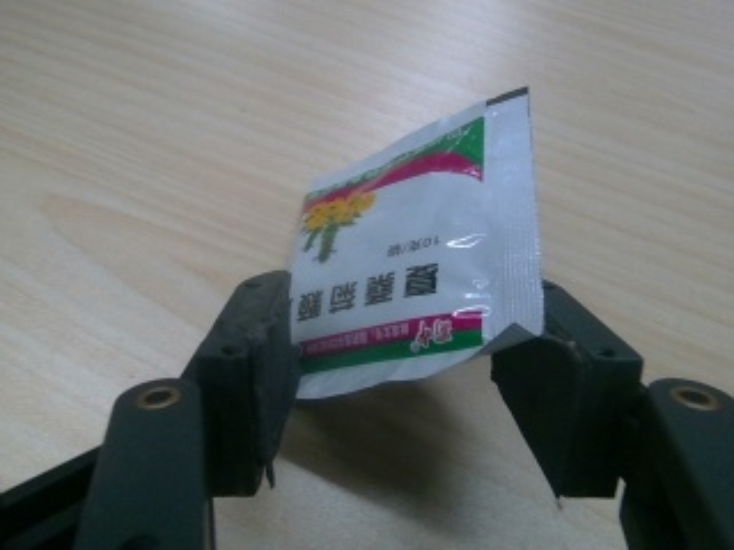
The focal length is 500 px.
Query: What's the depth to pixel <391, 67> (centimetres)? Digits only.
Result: 20.4
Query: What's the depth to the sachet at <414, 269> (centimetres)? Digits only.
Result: 10.1
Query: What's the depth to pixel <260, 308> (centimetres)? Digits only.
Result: 8.2
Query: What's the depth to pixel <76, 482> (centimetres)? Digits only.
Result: 6.0
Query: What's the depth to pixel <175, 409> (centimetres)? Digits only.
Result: 6.2
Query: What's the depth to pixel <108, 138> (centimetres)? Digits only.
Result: 15.6
